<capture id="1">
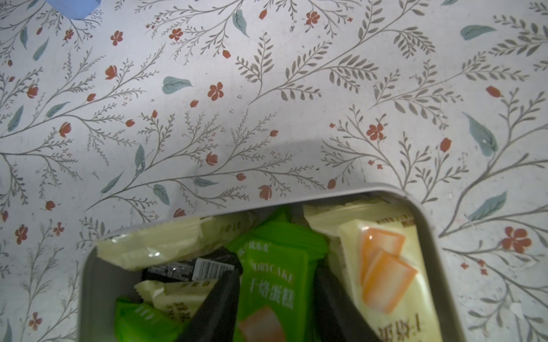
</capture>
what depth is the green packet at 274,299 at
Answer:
Roughly 8.2 cm.
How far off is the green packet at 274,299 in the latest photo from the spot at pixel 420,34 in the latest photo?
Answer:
Roughly 20.8 cm.
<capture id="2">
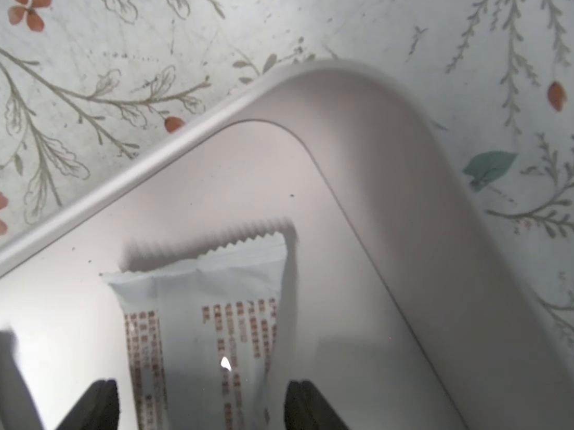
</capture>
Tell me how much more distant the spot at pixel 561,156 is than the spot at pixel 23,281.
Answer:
Roughly 6.3 cm.
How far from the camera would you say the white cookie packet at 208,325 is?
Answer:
Roughly 10.0 cm.
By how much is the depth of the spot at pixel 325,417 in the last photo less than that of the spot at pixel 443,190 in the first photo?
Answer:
5.2 cm.
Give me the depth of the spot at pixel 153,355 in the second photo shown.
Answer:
Roughly 9.6 cm.
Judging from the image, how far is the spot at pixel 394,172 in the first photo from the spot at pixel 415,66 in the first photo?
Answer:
Roughly 8.2 cm.
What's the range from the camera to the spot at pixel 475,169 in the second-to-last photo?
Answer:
Roughly 13.3 cm.
